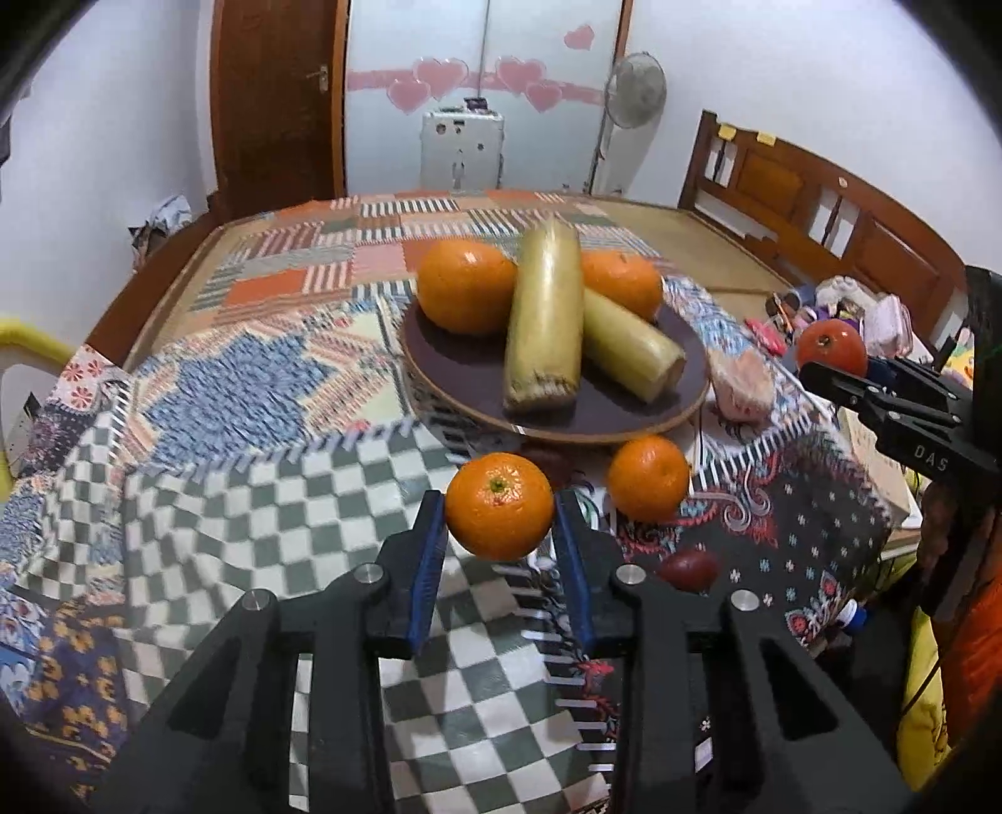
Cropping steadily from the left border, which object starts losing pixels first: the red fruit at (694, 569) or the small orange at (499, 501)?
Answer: the small orange
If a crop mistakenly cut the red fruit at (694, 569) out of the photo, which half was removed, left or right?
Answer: right
